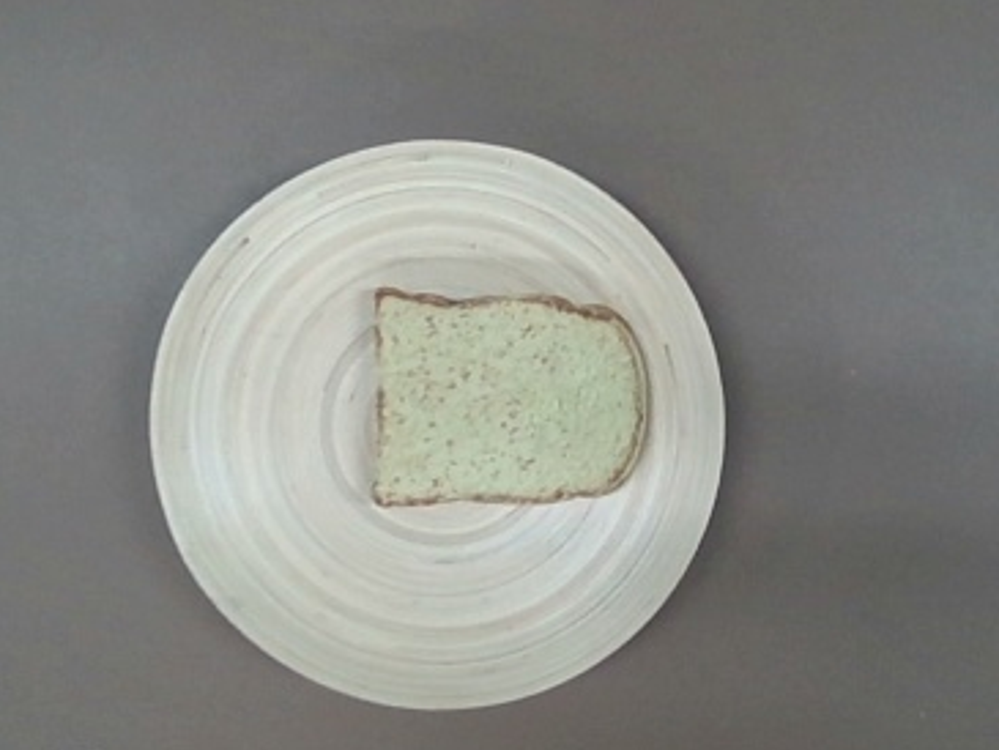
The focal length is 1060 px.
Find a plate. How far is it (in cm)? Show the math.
Position in the image: (469, 603)
Edges: (151, 424), (723, 424)
Span in pixels = 723 − 151 = 572 px
Actual span ≈ 30.0 cm
Depth = focal length × actual span / span in pixels = 1060 × 30.0 / 572 = 55.6 cm
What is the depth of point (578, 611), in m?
0.573
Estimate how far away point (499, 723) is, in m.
0.615
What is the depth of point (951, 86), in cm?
57.2
